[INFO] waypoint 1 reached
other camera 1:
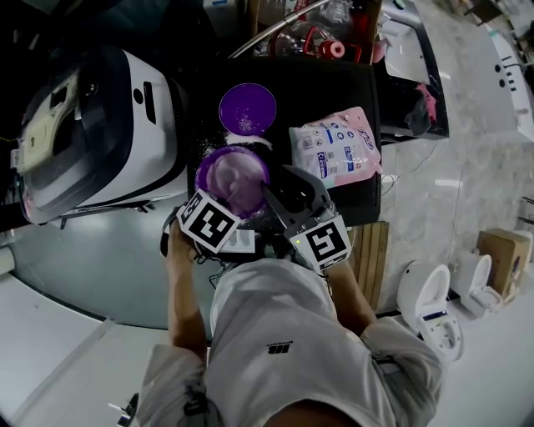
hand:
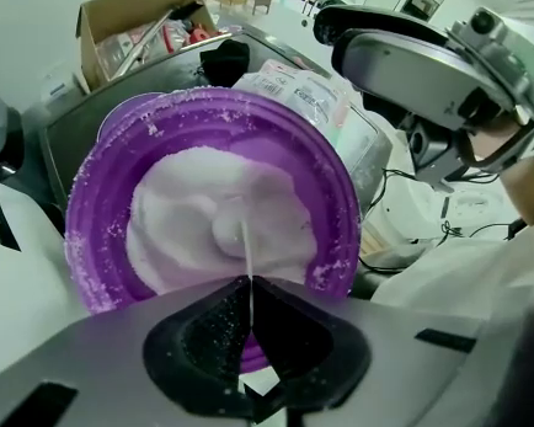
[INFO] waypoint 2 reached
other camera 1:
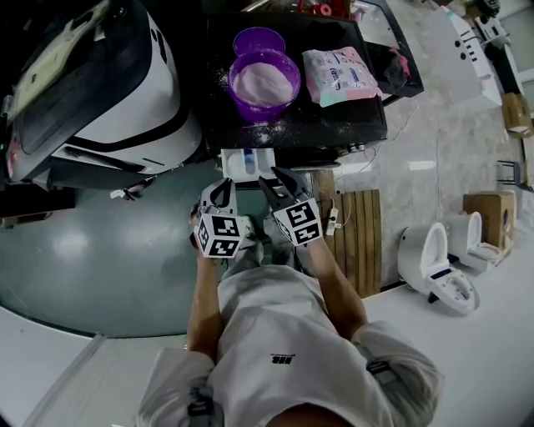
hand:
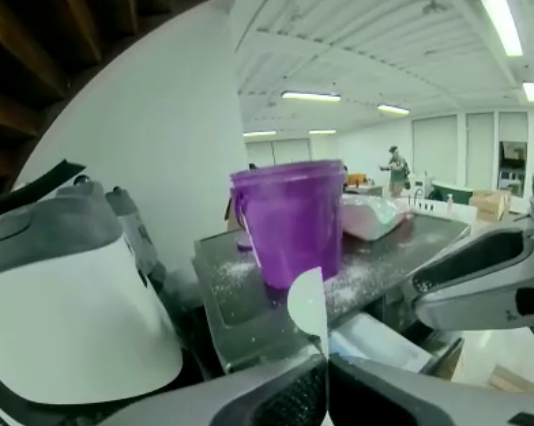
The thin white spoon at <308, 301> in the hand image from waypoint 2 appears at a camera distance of 11.9 centimeters.
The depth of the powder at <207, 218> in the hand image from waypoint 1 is 15.0 centimeters.
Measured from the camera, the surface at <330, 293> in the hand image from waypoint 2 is 24.3 centimeters away.
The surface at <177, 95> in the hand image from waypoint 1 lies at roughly 10.0 centimeters from the camera.
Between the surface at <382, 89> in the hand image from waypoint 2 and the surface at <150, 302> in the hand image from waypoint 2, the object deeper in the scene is the surface at <382, 89> in the hand image from waypoint 2.
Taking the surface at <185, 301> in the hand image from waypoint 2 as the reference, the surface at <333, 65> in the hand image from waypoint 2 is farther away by 131.5 centimeters.
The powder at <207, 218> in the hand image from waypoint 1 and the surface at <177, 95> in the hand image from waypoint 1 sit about 9.7 centimeters from each other.
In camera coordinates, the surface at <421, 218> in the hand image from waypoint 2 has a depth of 46.7 centimeters.
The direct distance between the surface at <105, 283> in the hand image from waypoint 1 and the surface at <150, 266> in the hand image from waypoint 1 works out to 4.8 centimeters.
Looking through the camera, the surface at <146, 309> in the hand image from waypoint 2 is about 37.4 centimeters away.
